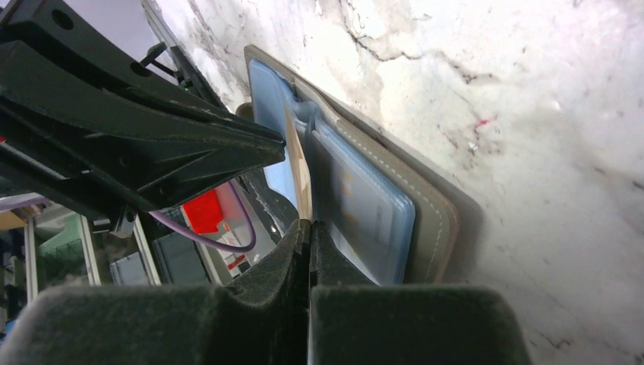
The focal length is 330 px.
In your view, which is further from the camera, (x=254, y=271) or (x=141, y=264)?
(x=141, y=264)

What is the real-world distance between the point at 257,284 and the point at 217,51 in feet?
0.769

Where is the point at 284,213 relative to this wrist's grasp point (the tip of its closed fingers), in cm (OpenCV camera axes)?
(-2.9, 0.6, 13.7)

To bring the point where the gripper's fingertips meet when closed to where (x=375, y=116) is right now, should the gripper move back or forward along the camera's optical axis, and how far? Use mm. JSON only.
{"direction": "back", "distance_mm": 35}

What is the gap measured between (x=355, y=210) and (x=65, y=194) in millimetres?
134

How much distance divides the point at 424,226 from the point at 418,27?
5.6 centimetres

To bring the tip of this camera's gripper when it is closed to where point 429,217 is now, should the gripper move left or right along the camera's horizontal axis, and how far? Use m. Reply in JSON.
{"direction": "right", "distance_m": 0.036}

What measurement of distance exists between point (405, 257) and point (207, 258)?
2.148 metres

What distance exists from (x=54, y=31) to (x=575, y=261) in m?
0.187

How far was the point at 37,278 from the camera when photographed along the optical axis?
204.6 cm

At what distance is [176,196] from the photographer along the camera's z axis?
0.622ft

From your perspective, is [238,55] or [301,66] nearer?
[301,66]

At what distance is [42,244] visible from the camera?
2.238 m

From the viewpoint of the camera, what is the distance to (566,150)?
0.064 metres

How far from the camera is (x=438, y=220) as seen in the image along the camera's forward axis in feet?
0.309

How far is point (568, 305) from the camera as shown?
0.078m

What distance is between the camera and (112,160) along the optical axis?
157mm

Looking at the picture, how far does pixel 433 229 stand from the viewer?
0.321 ft

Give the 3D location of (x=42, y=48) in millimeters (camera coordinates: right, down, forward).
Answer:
(-112, -54, 129)

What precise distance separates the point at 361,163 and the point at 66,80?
0.391 feet

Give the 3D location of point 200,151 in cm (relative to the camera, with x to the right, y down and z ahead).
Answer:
(-6.5, -1.7, 17.3)

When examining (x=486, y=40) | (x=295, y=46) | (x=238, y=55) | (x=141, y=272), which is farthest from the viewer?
(x=141, y=272)

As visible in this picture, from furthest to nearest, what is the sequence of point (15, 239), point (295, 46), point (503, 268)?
point (15, 239) → point (295, 46) → point (503, 268)

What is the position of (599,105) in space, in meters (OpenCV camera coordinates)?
(0.048, -0.014, 0.056)

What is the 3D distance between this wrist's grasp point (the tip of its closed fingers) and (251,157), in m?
0.059

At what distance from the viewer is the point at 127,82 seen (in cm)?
14.7

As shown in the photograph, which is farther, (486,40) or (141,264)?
(141,264)
